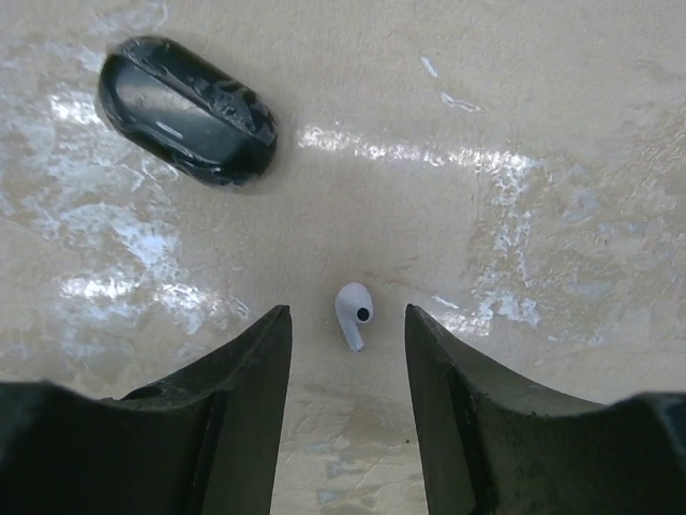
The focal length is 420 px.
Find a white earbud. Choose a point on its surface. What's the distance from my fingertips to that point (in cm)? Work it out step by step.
Where the fingertips would meet: at (347, 314), depth ~ 14.9 cm
White earbud: at (354, 306), depth ~ 18.2 cm
Ahead = object depth - fingertip depth = 18.2 - 14.9 = 3.3 cm
Right of the fingertips ~ 0.3 cm
Down from the fingertips ~ 0.0 cm
Distance = sqrt(ahead**2 + right**2 + down**2) = sqrt(3.3**2 + 0.3**2 + 0.0**2) = 3.3 cm
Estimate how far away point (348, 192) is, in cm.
17.7
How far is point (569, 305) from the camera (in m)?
0.191
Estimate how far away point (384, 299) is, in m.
0.186
